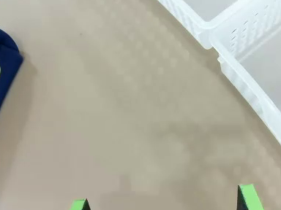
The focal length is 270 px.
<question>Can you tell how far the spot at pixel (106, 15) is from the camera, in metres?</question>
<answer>0.283 metres</answer>
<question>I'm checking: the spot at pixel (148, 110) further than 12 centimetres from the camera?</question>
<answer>yes</answer>
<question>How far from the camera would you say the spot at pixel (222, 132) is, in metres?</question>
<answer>0.236 metres</answer>
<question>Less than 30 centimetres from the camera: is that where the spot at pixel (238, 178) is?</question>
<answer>yes</answer>
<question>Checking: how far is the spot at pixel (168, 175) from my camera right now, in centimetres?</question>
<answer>24.0 centimetres</answer>
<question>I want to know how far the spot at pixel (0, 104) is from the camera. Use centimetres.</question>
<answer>29.5 centimetres</answer>
